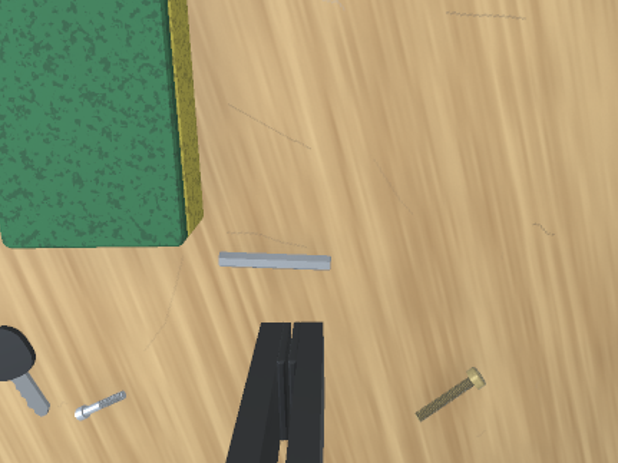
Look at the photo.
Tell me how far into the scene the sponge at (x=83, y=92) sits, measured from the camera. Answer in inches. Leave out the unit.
6.9
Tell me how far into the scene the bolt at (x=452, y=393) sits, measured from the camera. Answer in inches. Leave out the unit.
9.5
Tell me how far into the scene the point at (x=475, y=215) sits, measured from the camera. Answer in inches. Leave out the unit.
8.6
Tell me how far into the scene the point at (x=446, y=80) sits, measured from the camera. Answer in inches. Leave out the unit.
7.8
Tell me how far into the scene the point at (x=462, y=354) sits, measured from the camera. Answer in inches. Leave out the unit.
9.5
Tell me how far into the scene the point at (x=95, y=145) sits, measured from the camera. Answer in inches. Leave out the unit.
7.2
